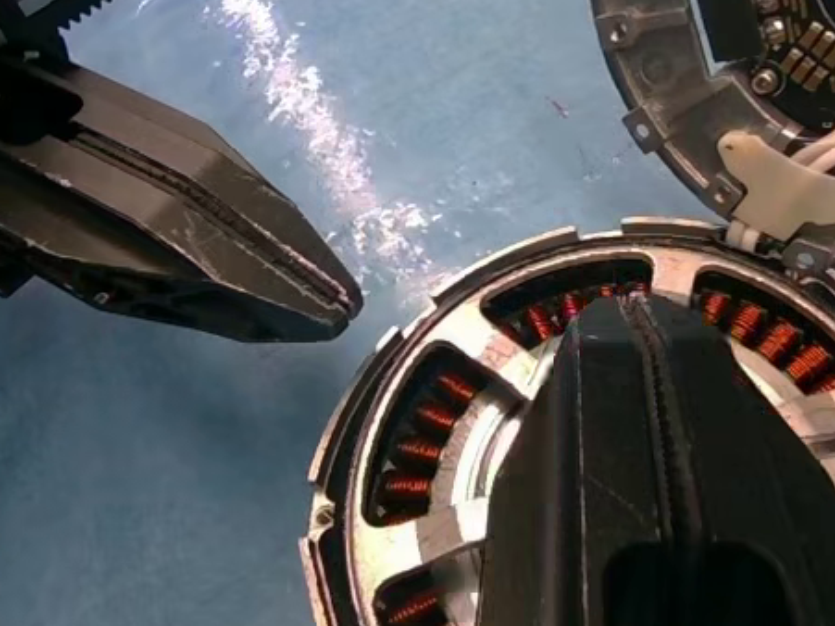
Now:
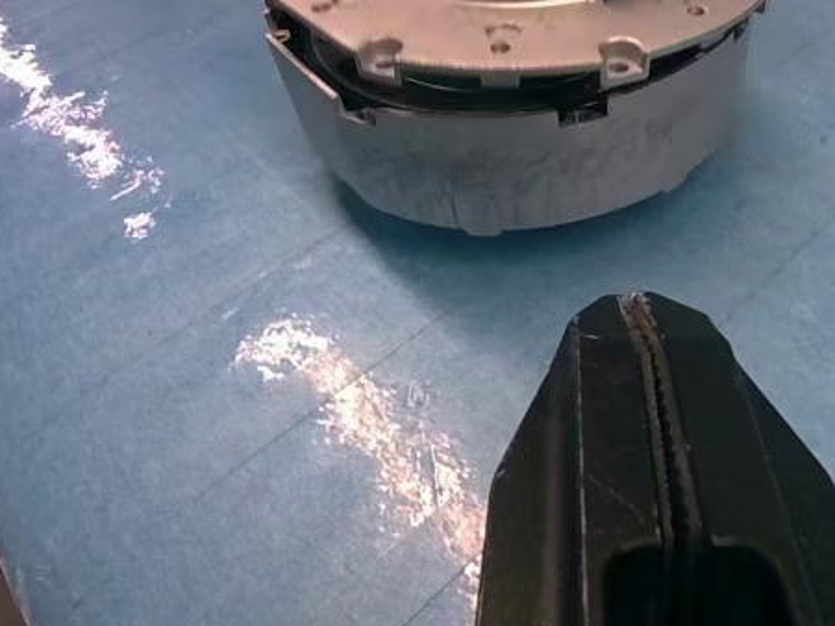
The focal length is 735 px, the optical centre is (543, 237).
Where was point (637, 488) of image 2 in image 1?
on the gripper
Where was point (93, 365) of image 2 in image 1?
out of view
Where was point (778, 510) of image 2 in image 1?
on the gripper
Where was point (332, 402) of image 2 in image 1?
out of view
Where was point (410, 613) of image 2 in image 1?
out of view
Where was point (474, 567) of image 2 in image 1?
out of view
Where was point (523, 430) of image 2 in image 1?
on the gripper
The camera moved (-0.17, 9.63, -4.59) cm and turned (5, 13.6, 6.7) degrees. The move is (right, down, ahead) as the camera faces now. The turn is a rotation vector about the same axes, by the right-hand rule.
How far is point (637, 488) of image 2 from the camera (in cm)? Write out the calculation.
Same point in image 1: it moves with the camera, so can't triangulate
Estimated depth: about 6.2 cm
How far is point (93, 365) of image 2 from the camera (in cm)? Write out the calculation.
Same point in image 1: out of view, so can't triangulate
Estimated depth: about 13.6 cm
